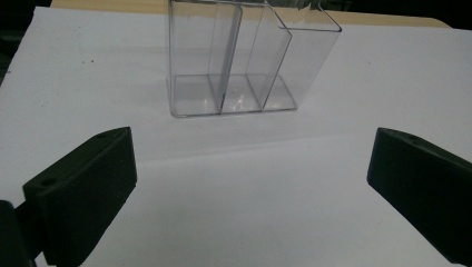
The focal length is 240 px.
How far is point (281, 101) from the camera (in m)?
0.232
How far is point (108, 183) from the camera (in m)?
0.073
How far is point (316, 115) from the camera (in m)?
0.250
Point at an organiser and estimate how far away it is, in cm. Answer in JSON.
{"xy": [249, 50], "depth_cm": 17.3}
